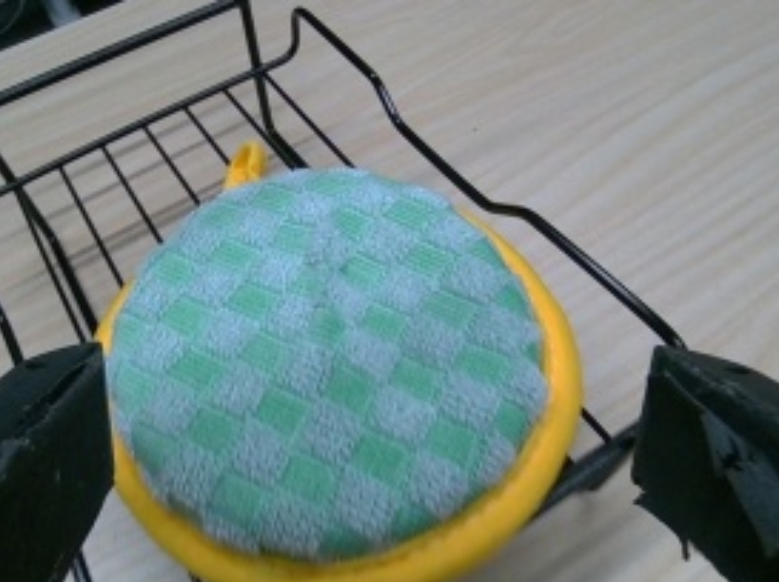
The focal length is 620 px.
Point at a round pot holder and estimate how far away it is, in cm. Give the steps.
Position in the image: (335, 335)
Edge pixels: (163, 246), (504, 541)
Apparent size = √((504 - 163)² + (541 - 246)²) = 451 px
Real size ≈ 11.0 cm
Distance from the camera = focal length · real size / apparent size = 620 · 11.0 / 451 = 15.1 cm
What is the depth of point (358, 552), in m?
0.126
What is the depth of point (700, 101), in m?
0.264
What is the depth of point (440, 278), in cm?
14.8
